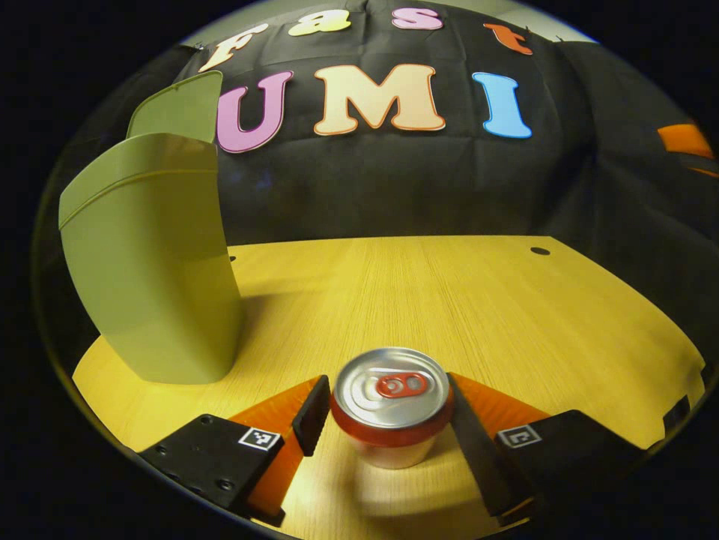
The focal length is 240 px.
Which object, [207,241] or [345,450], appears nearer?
[345,450]

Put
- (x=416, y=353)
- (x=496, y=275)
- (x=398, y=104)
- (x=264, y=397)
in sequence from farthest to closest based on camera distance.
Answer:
(x=398, y=104) → (x=496, y=275) → (x=264, y=397) → (x=416, y=353)

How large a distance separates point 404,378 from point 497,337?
0.199 m

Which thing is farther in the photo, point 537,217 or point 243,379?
point 537,217

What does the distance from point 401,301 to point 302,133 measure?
57.0cm

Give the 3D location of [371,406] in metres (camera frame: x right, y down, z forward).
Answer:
(0.004, 0.075, 0.098)

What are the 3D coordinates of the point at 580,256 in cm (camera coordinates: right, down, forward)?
(57.1, -4.6, 42.6)

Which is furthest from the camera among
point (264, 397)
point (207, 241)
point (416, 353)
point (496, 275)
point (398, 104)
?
point (398, 104)

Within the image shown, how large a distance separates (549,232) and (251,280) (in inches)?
31.32

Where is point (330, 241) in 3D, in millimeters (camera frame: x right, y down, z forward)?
(-80, -89, 649)

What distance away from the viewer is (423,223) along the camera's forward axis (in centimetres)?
65.1

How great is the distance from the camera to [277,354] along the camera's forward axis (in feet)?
0.842

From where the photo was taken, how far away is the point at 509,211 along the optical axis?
0.568 m

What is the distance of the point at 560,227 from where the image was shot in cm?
49.5

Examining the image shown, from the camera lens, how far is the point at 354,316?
1.052 feet

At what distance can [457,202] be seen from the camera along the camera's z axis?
0.608 m

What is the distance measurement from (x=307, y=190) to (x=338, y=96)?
0.328 m

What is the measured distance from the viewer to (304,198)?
0.642 m

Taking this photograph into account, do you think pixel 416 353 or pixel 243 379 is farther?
pixel 243 379

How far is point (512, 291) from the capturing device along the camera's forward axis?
1.085 feet

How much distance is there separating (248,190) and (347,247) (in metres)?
0.380

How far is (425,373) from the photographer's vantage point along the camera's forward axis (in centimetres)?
11.1

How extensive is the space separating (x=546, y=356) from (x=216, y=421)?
0.304 meters
